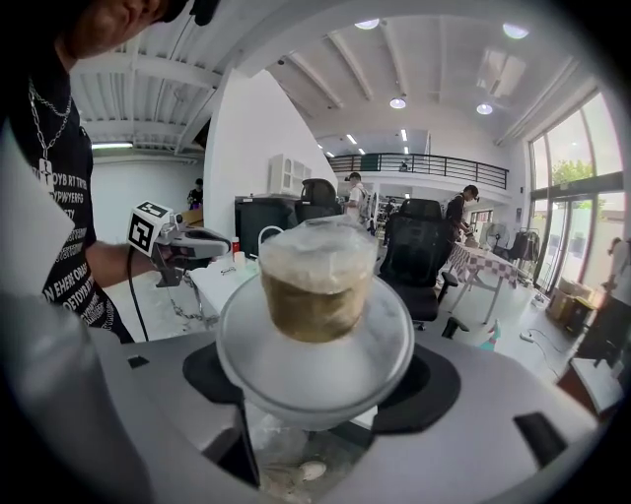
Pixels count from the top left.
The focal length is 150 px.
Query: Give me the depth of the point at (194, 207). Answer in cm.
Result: 269.5 centimeters
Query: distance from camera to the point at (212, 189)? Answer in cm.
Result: 110.9 centimeters
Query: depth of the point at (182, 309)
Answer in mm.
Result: 1167 millimeters
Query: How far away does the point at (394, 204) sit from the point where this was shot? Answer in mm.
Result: 4327 millimeters
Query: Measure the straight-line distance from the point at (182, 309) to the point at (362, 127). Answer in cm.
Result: 826.8 centimeters
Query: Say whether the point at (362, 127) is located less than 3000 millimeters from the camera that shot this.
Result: No
